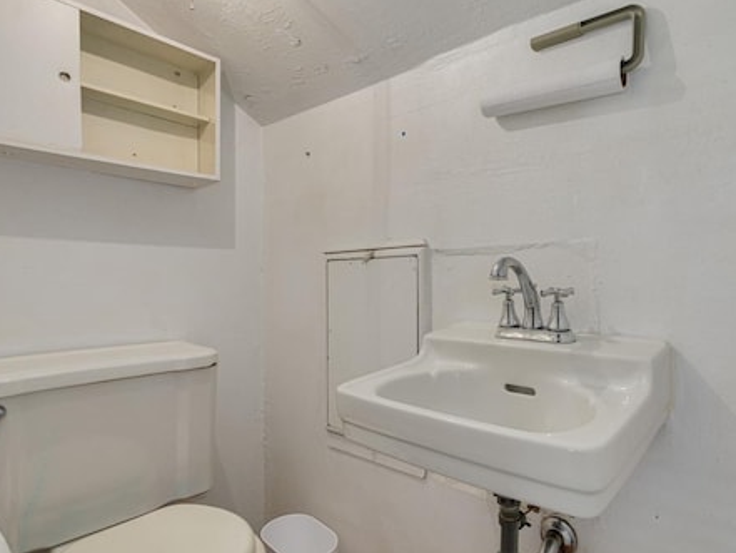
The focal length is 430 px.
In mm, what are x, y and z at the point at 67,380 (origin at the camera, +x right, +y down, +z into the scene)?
(-664, 236, 1083)

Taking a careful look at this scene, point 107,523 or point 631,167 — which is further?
point 107,523

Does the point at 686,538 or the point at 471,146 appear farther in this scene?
the point at 471,146

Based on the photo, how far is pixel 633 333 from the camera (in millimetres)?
768

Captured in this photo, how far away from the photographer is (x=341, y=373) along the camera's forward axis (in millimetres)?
1340

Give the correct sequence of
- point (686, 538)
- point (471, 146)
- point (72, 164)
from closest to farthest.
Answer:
1. point (686, 538)
2. point (471, 146)
3. point (72, 164)

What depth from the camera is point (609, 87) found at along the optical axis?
765 millimetres

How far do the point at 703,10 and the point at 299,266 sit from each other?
4.11 ft

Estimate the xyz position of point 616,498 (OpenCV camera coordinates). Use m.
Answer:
(0.50, 0.45, 0.78)

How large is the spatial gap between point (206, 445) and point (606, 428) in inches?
43.3

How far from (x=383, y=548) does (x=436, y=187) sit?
102 centimetres

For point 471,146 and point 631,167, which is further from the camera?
point 471,146

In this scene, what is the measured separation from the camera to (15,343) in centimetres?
125

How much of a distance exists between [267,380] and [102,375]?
61cm

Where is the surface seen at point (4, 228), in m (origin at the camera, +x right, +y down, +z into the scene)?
(-0.90, -0.12, 1.24)

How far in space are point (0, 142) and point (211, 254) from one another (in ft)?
1.95

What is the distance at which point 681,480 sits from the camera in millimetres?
706

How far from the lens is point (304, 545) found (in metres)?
1.39

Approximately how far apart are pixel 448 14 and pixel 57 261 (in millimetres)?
1206

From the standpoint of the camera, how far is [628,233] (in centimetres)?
78

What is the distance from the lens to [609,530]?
78cm

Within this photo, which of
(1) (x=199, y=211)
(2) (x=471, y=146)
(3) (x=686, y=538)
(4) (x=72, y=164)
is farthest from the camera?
(1) (x=199, y=211)

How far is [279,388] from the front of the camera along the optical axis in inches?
62.8
